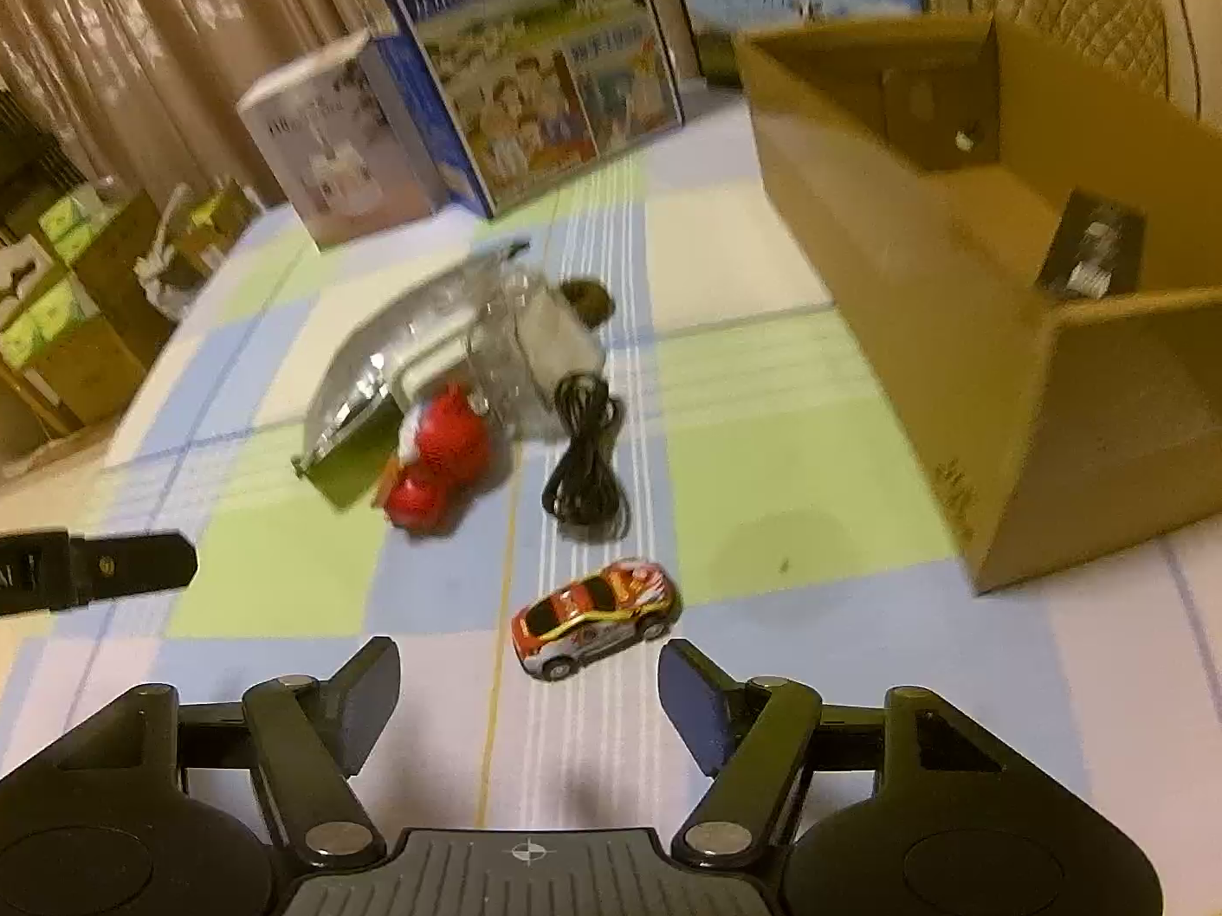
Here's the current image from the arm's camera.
If the robot picked up the small toy car, it would carry it to the cardboard box at [926, 153] by moving it to the right in the frame.
Looking at the image, the cardboard box at [926, 153] is positioned relative to the small toy car in this vertical direction: up.
toward the cardboard box at [926, 153], the camera-relative depth direction for the small toy car: farther
